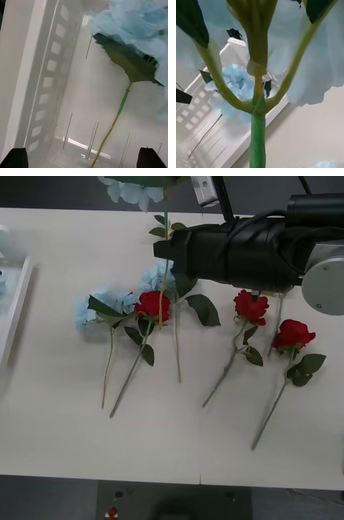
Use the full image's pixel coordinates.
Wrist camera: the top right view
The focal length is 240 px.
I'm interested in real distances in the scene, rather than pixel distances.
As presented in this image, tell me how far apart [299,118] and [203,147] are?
289 millimetres

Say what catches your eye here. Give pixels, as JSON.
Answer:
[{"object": "pale bloom", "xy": [338, 44]}]

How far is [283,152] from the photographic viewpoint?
0.500 m

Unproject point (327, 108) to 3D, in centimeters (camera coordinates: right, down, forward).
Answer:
(14.0, 5.3, 51.1)

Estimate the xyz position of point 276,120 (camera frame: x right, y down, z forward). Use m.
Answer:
(0.038, 0.087, 0.574)

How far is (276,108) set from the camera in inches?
21.76

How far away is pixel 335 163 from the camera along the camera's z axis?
16.46 inches

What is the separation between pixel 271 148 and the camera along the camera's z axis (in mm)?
524

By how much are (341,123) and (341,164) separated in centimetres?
8.7

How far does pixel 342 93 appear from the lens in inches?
20.20

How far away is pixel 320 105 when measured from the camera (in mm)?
528

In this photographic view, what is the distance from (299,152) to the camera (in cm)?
47.6

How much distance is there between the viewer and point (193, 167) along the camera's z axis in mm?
616
